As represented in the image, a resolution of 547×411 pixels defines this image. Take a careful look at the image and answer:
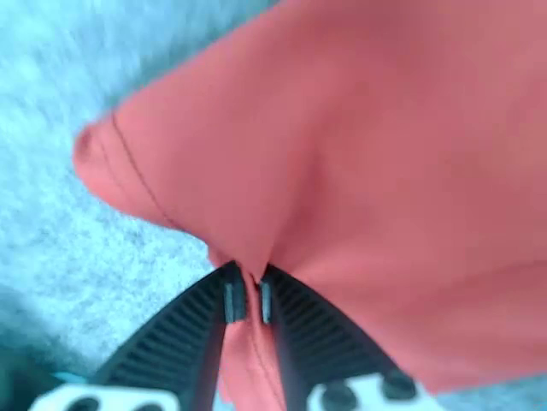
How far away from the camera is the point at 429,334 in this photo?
5.42 inches

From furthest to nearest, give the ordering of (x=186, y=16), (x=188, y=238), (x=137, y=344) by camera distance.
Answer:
(x=188, y=238) > (x=186, y=16) > (x=137, y=344)

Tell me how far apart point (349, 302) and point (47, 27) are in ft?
0.44

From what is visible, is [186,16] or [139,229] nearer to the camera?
[186,16]

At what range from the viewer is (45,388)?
15.0cm

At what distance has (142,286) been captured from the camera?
0.15 m

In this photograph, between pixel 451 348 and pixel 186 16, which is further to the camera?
pixel 451 348

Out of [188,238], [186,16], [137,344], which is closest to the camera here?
[137,344]

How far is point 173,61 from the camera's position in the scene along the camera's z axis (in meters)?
0.12

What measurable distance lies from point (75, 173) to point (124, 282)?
0.146ft

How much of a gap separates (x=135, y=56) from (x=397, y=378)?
0.11m

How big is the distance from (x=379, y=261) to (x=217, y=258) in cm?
5.7

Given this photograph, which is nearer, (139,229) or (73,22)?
(73,22)

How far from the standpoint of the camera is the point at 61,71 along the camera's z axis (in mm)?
123

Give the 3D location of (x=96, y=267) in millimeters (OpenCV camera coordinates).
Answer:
(-67, 23, 147)

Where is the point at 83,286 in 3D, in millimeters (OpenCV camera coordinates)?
(-73, 31, 150)

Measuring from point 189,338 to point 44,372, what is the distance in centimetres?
9.7

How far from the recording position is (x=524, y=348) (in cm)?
13.5

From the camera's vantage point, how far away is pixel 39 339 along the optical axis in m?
0.16

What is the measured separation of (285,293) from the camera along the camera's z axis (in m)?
0.11

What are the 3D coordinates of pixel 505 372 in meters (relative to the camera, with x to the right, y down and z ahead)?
(0.084, 0.060, 0.139)

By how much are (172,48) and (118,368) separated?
9.1 centimetres

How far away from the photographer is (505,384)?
15.3 centimetres
